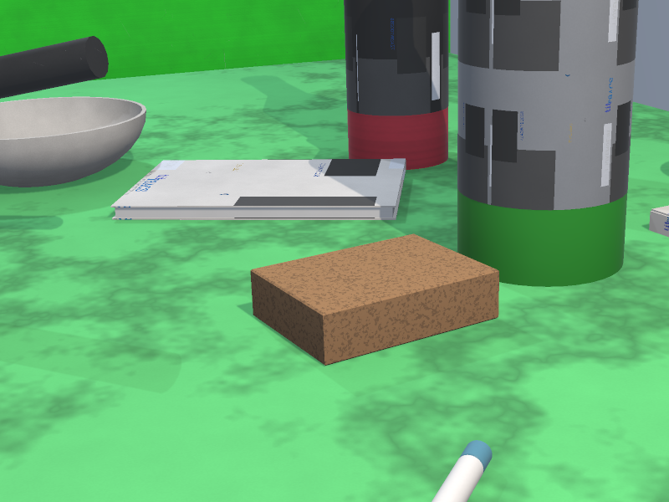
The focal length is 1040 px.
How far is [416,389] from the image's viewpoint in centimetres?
41.5

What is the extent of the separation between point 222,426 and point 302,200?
0.281m

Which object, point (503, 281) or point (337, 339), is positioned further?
point (503, 281)

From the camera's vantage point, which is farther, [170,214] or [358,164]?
[358,164]

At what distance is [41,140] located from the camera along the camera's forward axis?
69.2 centimetres

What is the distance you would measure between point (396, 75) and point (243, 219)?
0.168 meters

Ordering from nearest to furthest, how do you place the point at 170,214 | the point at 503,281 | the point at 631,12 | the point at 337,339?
the point at 337,339 < the point at 631,12 < the point at 503,281 < the point at 170,214

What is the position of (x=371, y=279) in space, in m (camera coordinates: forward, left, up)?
(0.469, -0.017, -0.013)

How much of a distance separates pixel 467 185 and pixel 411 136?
222 mm

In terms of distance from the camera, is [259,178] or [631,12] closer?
[631,12]

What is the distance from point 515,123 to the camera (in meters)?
0.498

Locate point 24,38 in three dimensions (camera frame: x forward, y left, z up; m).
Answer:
(1.171, 0.350, 0.241)

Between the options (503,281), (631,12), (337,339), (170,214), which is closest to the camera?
(337,339)

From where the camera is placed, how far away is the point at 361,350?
17.57 inches

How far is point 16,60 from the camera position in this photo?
1.764ft

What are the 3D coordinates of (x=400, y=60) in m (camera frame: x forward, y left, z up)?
(0.730, -0.047, 0.134)

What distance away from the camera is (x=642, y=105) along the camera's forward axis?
953 millimetres

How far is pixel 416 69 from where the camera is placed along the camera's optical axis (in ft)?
2.407

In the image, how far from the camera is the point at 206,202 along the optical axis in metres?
0.657

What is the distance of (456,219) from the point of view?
634 mm

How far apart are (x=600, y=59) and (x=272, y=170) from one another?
11.75 inches

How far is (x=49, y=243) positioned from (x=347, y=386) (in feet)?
0.887

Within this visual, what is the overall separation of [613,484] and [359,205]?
0.322 m
